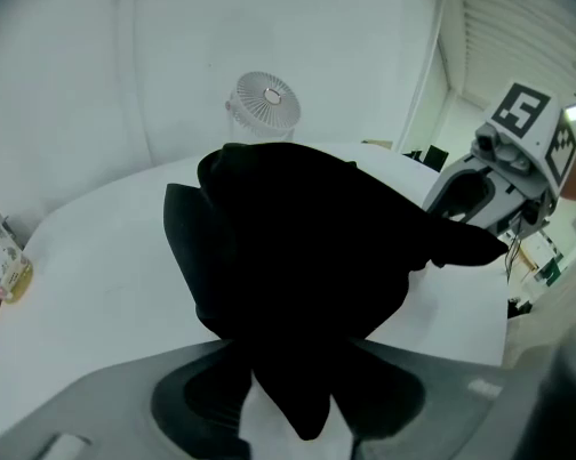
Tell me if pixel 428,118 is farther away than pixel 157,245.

yes

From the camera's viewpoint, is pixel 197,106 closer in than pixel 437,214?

no

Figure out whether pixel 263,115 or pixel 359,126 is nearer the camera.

pixel 263,115

